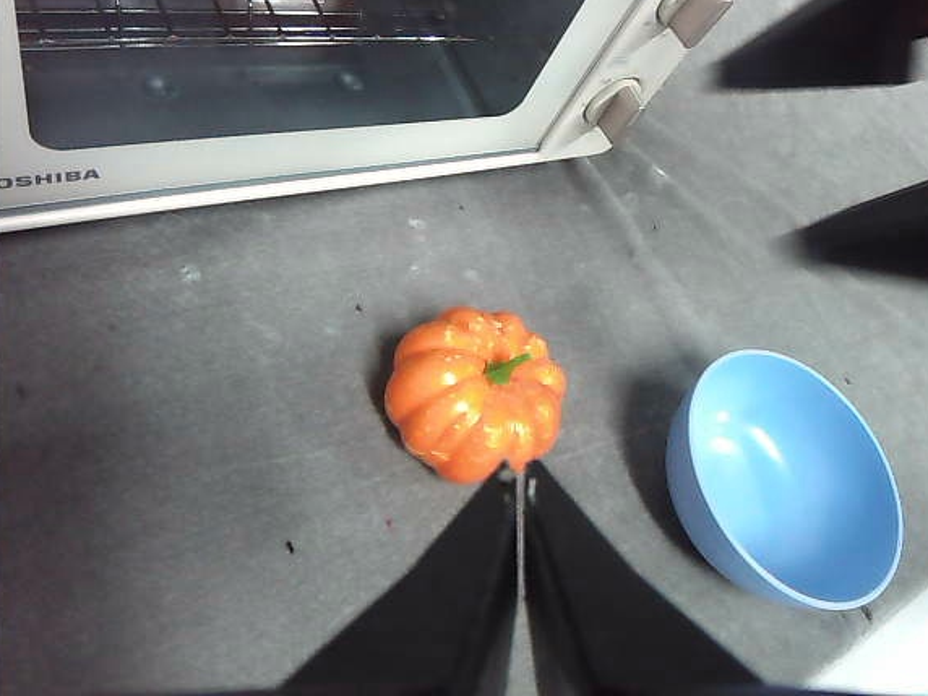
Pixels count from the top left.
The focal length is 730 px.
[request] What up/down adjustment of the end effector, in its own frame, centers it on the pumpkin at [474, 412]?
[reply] down: 84 mm
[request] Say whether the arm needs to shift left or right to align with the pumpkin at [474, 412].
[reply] left
